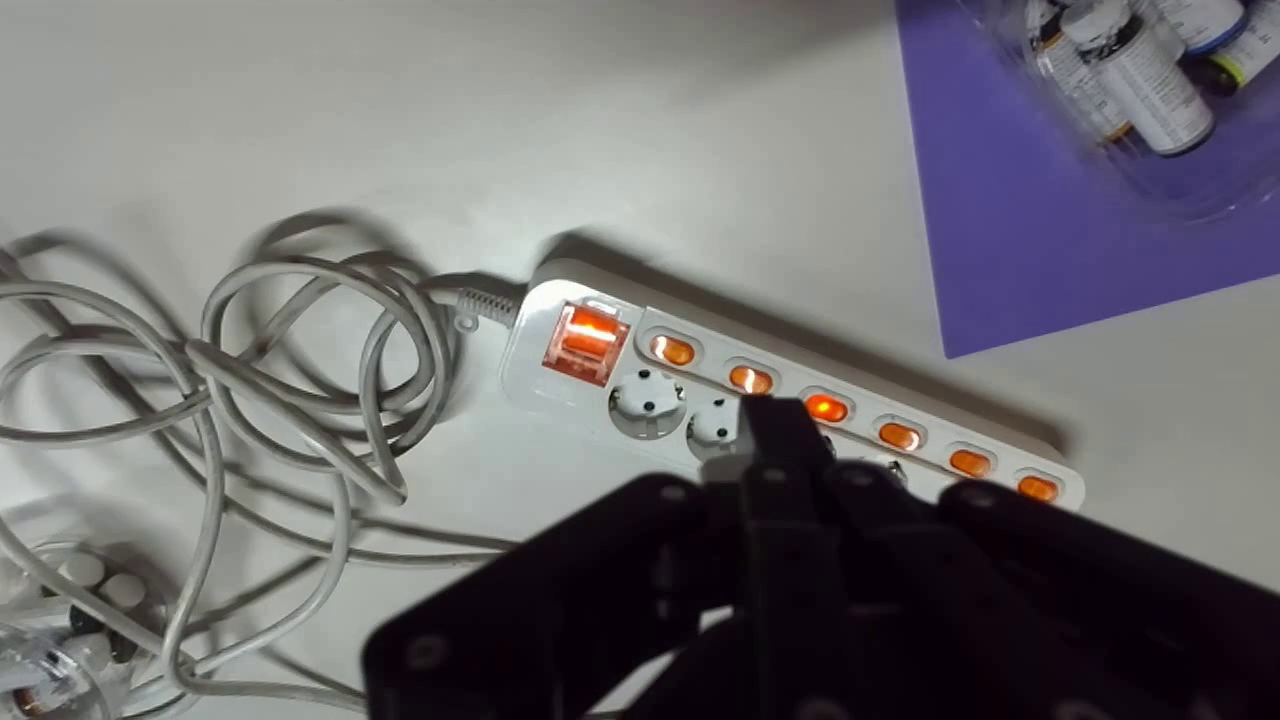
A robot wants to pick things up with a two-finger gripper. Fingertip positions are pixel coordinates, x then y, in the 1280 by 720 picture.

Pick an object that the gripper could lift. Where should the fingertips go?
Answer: [[337, 360], [450, 259]]

